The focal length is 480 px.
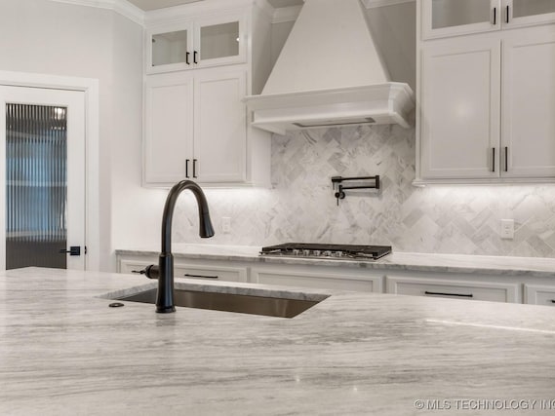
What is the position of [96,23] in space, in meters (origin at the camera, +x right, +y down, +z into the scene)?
(-1.35, -1.37, 3.54)

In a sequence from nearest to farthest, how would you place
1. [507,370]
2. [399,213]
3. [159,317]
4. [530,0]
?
[507,370] < [159,317] < [530,0] < [399,213]

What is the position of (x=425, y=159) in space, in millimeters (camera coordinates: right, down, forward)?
(925, -304, 2970)

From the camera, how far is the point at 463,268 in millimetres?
2622

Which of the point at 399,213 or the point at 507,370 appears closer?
the point at 507,370

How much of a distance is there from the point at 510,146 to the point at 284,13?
6.50 ft

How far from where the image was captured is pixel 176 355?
97 centimetres

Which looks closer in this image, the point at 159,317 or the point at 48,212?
the point at 159,317

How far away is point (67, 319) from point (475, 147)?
2453 millimetres

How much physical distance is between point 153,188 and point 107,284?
2.20 metres

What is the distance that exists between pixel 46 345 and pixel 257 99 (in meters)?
2.38

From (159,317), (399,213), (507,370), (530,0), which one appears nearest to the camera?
(507,370)

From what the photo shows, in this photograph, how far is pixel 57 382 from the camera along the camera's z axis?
2.72 ft

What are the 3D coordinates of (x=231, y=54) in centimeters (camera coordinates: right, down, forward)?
(-34, -115, 355)

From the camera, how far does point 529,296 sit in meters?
2.51

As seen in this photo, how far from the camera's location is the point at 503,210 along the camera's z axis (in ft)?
10.3

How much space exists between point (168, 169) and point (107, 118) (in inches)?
22.7

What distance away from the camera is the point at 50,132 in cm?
346

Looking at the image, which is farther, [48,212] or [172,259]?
[48,212]

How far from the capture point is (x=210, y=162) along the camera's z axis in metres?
3.60

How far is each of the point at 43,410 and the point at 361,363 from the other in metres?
0.55

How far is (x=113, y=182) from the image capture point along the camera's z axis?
3576 millimetres

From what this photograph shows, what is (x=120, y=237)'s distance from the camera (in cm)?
367
